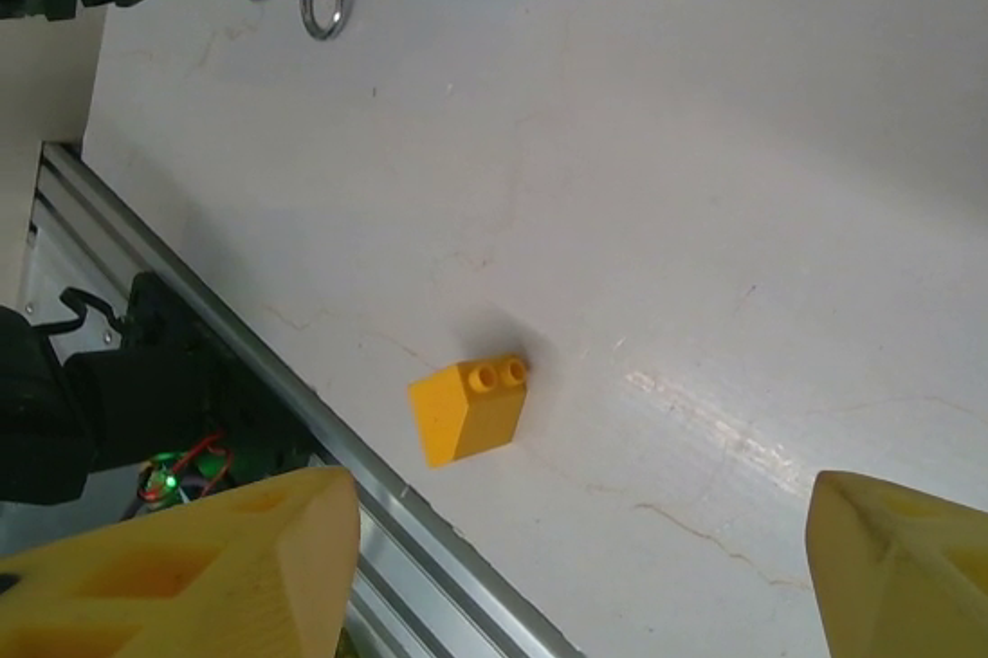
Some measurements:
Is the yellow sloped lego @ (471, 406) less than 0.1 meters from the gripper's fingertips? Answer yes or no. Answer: no
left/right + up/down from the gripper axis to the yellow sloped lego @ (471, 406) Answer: left: 0.038 meters, then down: 0.085 meters
